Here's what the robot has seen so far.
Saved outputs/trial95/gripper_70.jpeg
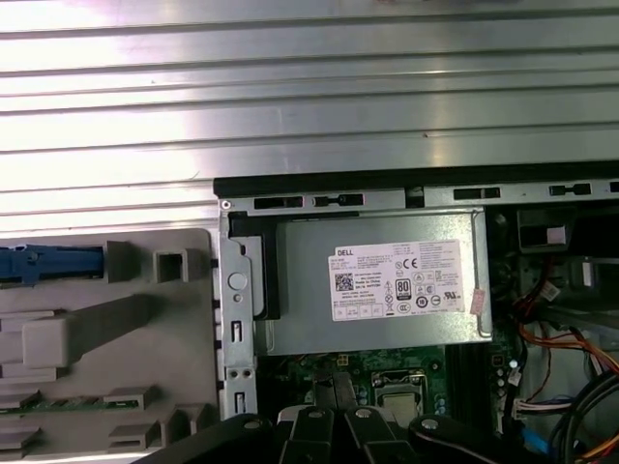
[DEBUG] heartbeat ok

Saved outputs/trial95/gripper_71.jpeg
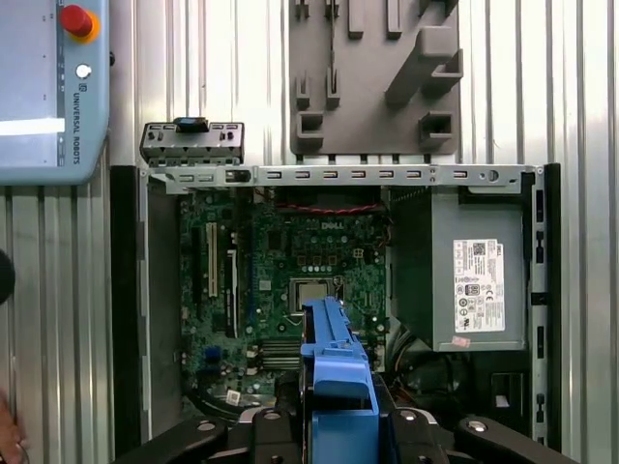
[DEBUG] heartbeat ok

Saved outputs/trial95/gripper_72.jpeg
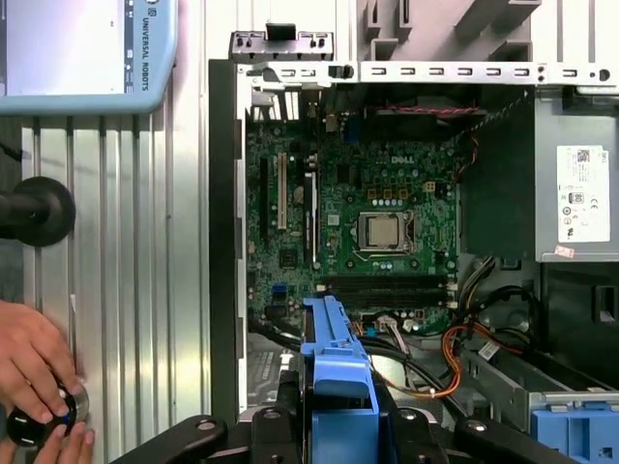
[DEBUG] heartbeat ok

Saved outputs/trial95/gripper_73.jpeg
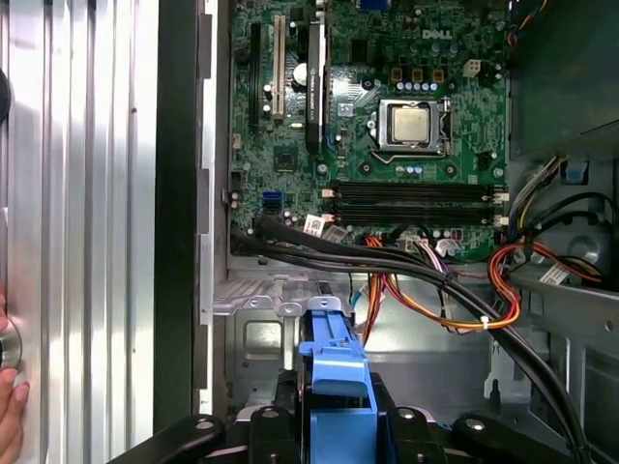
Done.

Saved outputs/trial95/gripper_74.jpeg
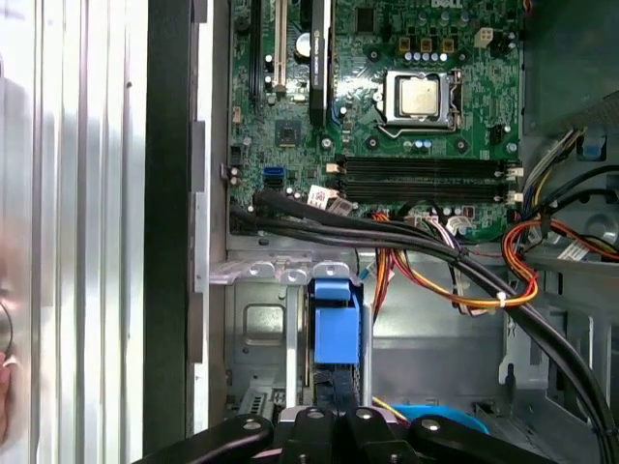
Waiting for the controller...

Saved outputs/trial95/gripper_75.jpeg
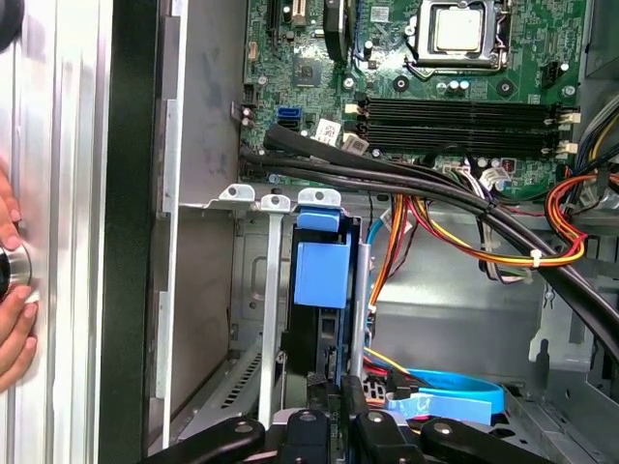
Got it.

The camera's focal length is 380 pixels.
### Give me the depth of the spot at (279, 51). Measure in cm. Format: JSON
{"value_cm": 29.2}

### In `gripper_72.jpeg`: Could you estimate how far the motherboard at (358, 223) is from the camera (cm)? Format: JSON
{"value_cm": 43.9}

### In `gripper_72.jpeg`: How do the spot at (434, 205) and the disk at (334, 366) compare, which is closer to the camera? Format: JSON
{"value": "disk at (334, 366)"}

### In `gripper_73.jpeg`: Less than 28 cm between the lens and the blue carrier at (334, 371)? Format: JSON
{"value": true}

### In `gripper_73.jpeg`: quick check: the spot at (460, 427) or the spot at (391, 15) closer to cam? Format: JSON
{"value": "spot at (460, 427)"}

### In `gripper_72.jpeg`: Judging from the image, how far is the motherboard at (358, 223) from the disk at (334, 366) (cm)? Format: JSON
{"value_cm": 32.5}

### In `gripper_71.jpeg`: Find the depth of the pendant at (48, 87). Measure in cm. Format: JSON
{"value_cm": 42.8}

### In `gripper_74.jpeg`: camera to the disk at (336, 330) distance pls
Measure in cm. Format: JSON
{"value_cm": 18.2}

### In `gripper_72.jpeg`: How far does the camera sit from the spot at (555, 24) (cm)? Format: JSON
{"value_cm": 46.5}

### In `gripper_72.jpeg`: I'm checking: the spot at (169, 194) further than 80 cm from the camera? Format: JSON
{"value": false}

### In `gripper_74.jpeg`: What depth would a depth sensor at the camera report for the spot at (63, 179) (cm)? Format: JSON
{"value_cm": 33.7}

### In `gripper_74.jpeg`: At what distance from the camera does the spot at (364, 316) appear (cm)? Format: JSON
{"value_cm": 19.3}

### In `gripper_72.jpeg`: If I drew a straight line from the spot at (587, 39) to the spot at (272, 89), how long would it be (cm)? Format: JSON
{"value_cm": 41.6}

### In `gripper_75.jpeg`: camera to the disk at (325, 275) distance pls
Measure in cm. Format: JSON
{"value_cm": 15.7}

